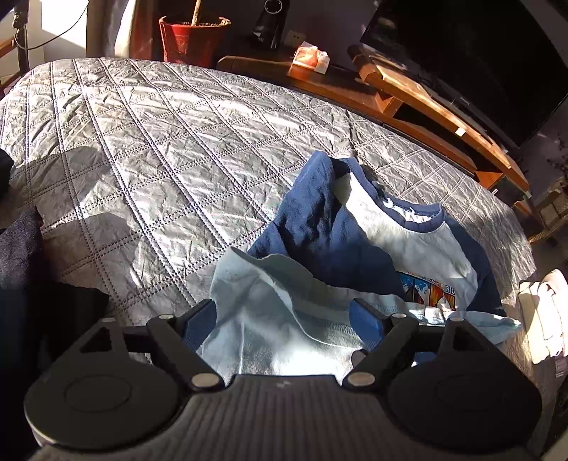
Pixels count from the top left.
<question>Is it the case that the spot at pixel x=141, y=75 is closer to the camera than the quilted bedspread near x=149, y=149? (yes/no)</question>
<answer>no</answer>
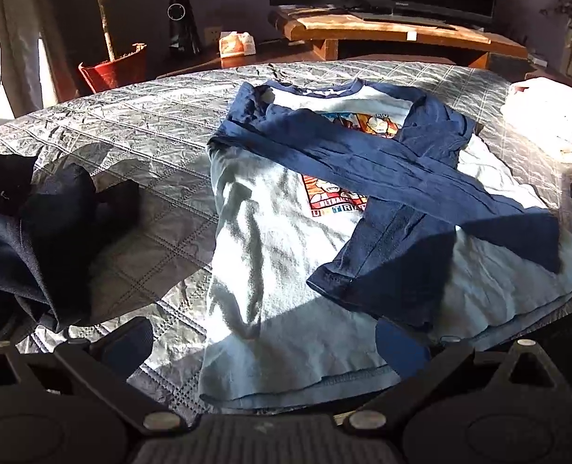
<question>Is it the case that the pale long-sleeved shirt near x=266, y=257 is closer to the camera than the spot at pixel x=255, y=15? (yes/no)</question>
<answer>yes</answer>
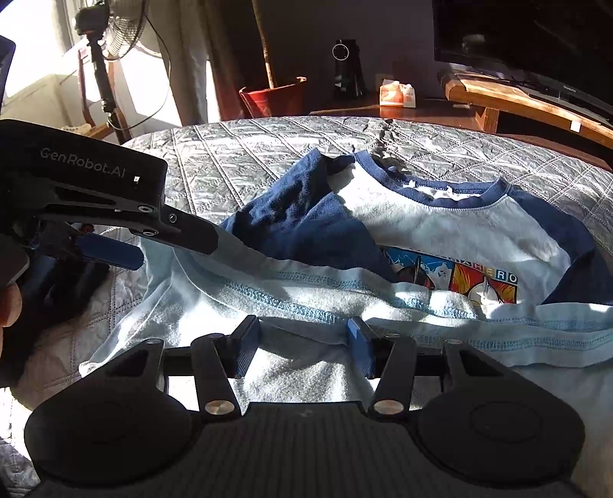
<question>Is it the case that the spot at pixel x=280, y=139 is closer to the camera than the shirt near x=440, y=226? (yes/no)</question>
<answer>no</answer>
